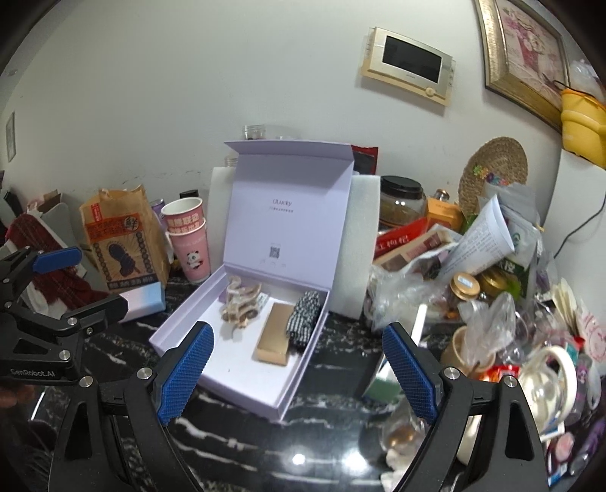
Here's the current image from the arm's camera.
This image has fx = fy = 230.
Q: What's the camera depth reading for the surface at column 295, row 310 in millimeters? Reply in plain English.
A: Looks like 361 mm.
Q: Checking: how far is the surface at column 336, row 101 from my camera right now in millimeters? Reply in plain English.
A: 475 mm from the camera.
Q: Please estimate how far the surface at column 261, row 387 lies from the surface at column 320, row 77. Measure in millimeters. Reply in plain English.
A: Just about 659 mm.
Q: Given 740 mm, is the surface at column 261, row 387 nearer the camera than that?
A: yes
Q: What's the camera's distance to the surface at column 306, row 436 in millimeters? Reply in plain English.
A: About 239 mm.
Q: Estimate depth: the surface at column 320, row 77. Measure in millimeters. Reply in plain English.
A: Its depth is about 445 mm.
